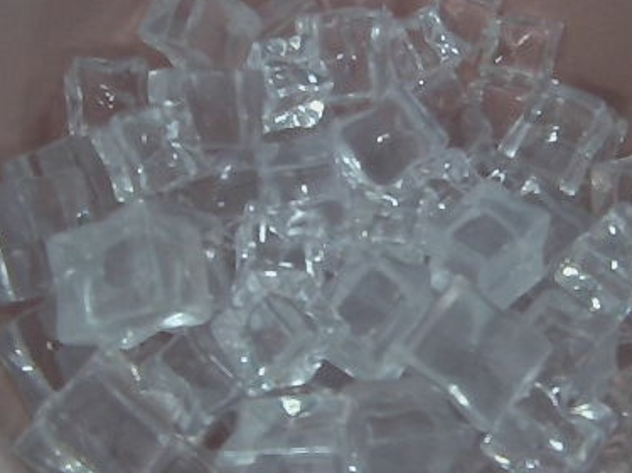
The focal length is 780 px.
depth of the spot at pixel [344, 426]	15.5 cm.
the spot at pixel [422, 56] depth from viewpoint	21.7 cm.
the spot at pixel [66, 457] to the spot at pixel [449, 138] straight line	12.3 cm.
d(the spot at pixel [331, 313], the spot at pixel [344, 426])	2.5 cm.
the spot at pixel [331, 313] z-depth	16.9 cm.
